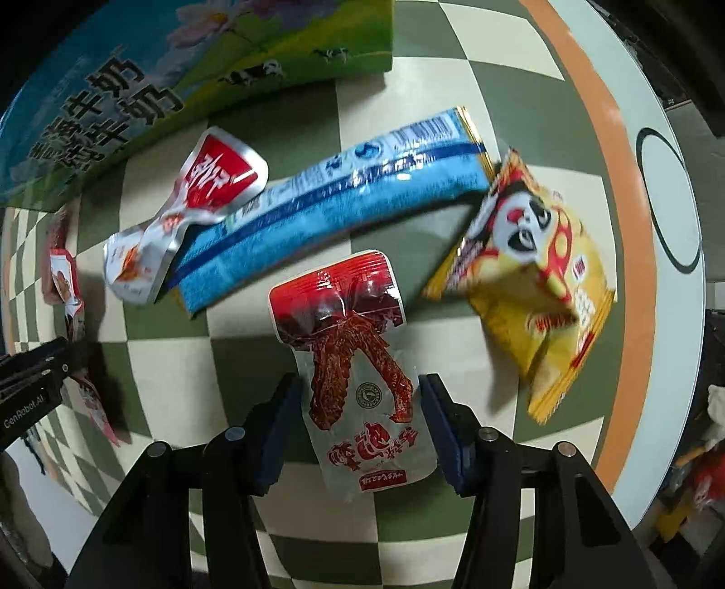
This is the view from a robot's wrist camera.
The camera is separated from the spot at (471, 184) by 0.11 metres.
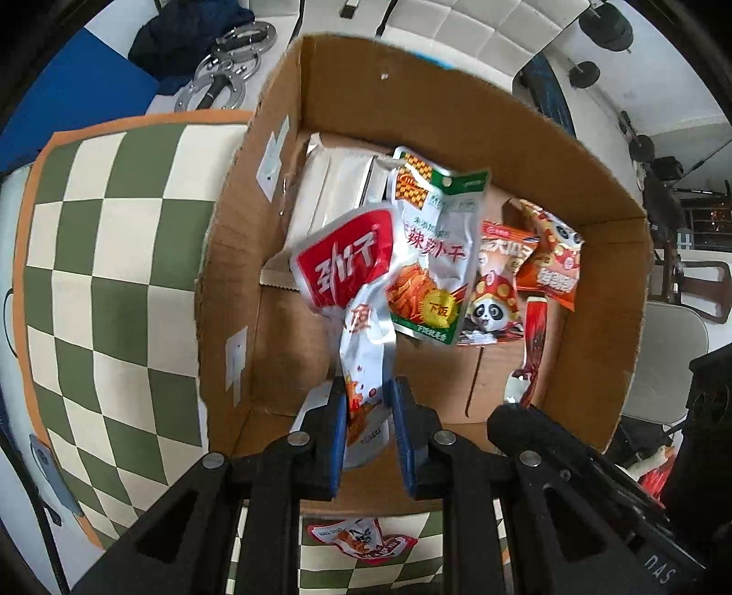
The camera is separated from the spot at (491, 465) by 0.07 metres.
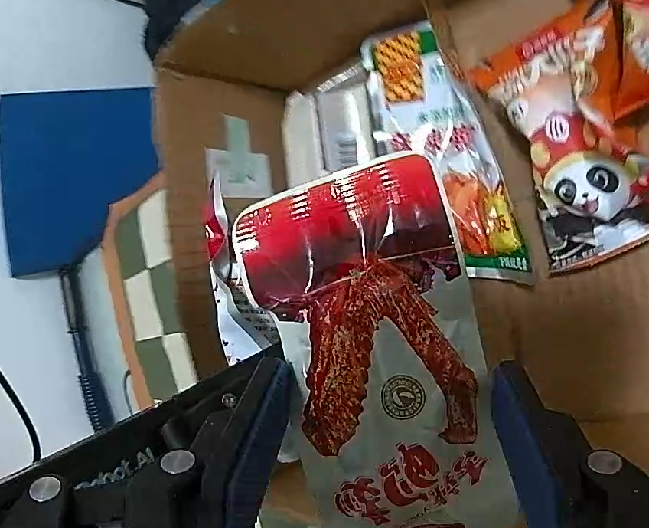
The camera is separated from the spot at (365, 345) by 0.11 metres.
